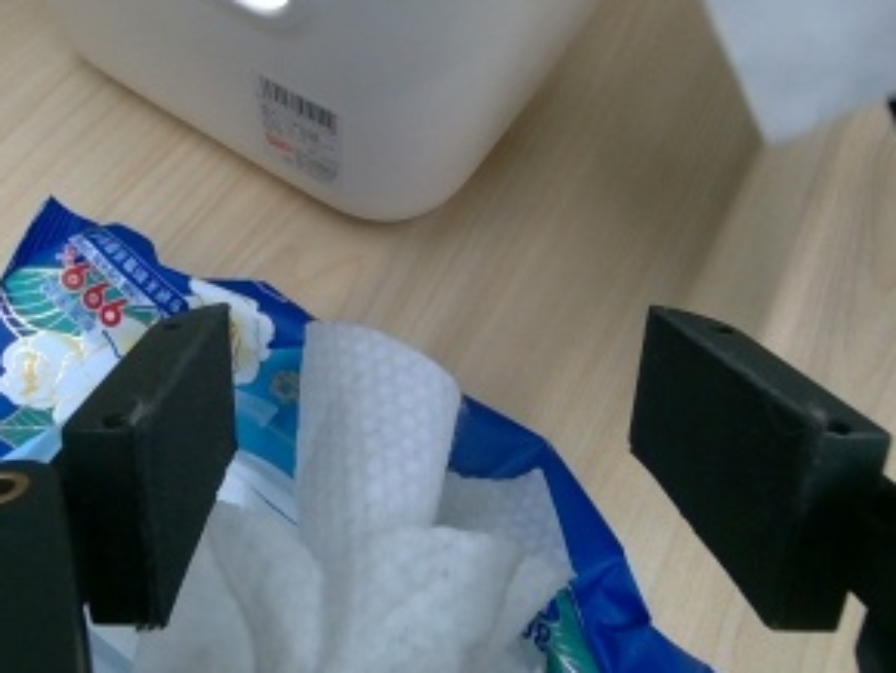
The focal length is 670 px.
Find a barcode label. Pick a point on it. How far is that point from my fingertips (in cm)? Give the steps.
Where the fingertips would meet: pixel (434, 350), depth ≈ 11.4 cm
Barcode label: pixel (301, 128), depth ≈ 19.3 cm
Forward = object depth - fingertip depth = 19.3 - 11.4 = 7.9 cm
Right of the fingertips ≈ -3.1 cm
Down from the fingertips ≈ -5.9 cm
Straight-line distance = √(forward² + right² + down²) = √(7.9² + (-3.1)² + (-5.9)²) = 10.3 cm
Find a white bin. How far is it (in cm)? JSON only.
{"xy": [359, 84], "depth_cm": 16.6}
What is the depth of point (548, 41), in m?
0.205
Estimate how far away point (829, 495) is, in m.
0.068
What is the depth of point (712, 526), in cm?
8.3
